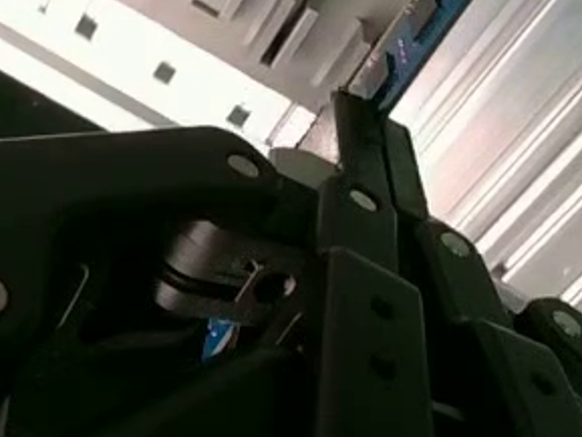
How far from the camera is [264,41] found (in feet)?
1.068

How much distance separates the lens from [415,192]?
14.3 centimetres

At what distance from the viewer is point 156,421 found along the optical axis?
0.075 meters

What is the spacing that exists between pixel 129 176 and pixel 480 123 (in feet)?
0.962

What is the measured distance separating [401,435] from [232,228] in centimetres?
4.1

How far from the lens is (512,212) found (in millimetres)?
397

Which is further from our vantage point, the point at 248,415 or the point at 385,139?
the point at 385,139

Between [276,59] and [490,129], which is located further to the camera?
[490,129]

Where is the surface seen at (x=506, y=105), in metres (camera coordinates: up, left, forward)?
(0.052, -0.099, 0.365)

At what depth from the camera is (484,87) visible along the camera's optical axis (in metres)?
0.361

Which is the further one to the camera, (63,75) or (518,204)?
(518,204)

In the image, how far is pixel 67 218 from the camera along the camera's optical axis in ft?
0.294

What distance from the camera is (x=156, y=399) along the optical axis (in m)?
0.078

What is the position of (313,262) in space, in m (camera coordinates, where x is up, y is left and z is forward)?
(-0.006, -0.003, 0.107)

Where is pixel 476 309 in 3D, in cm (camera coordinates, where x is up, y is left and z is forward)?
(-1.3, -2.7, 11.7)

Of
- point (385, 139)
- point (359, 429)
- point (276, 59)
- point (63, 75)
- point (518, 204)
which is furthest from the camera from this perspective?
point (518, 204)

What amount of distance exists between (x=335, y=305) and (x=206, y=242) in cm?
2.5

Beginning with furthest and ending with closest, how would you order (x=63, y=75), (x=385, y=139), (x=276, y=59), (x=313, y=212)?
(x=63, y=75) > (x=276, y=59) > (x=385, y=139) > (x=313, y=212)

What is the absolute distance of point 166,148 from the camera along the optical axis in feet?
0.363

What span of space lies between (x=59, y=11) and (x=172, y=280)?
0.910 feet

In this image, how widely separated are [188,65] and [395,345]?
29.2cm

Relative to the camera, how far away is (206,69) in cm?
36.6

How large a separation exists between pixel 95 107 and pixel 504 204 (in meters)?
0.204
